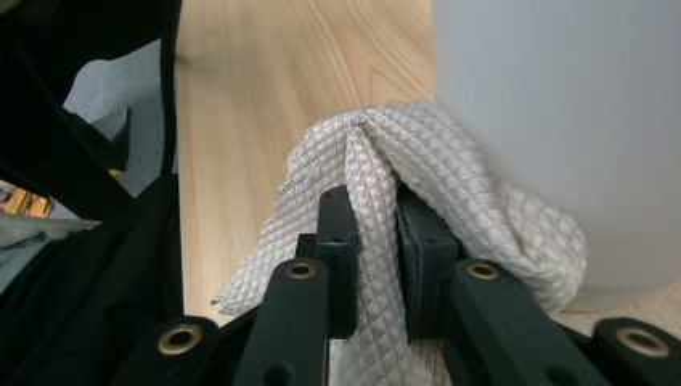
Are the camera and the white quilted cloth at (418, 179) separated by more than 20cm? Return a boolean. false
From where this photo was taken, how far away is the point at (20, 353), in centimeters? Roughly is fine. Close to 19cm.
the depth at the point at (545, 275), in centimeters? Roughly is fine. Its depth is about 7cm.
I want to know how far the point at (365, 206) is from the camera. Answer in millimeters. 88mm.
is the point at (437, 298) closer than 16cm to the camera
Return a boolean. true
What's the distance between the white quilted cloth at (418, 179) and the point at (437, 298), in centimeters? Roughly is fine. That's roughly 3cm.
